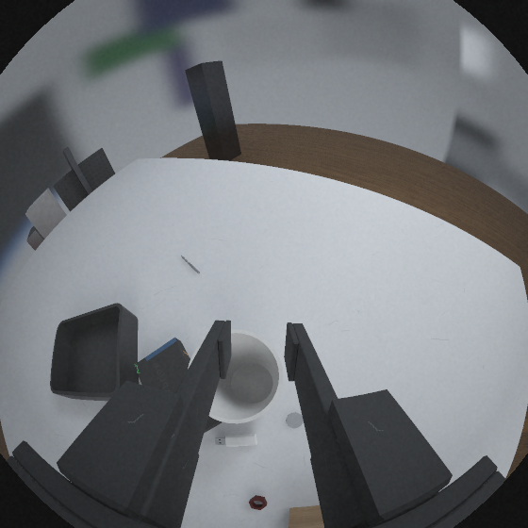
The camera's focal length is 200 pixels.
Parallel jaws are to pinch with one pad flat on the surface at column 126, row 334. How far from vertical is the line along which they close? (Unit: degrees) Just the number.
90
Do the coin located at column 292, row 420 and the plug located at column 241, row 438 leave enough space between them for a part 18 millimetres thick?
yes
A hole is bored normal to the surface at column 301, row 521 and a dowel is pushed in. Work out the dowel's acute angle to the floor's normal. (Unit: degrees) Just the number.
89
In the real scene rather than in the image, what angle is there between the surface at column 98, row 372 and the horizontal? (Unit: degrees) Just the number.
0
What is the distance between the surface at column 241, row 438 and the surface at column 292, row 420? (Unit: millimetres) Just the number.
55
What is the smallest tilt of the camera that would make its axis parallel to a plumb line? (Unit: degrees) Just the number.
39
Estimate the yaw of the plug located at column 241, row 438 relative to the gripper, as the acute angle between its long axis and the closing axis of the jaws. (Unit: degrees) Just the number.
10
